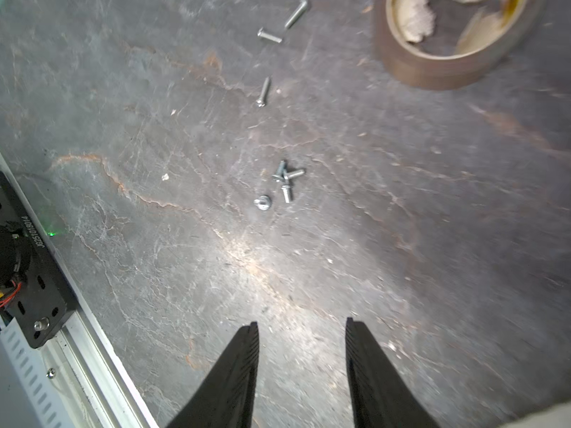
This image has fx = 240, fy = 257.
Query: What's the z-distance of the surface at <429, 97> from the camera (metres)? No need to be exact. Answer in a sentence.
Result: The distance from the camera to the surface at <429, 97> is 0.17 metres.
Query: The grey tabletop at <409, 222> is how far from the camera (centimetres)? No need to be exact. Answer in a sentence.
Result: Along the camera's viewing axis, the grey tabletop at <409, 222> is 17 centimetres out.
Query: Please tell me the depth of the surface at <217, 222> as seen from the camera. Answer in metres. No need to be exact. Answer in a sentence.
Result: From where the picture was taken, the surface at <217, 222> is about 0.22 metres away.
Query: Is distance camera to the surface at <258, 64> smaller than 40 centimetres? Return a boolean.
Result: true
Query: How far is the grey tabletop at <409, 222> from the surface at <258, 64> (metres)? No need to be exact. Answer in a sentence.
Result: A straight line from the grey tabletop at <409, 222> to the surface at <258, 64> would be 0.18 metres long.
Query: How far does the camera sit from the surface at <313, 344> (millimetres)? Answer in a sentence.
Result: In camera coordinates, the surface at <313, 344> has a depth of 191 millimetres.
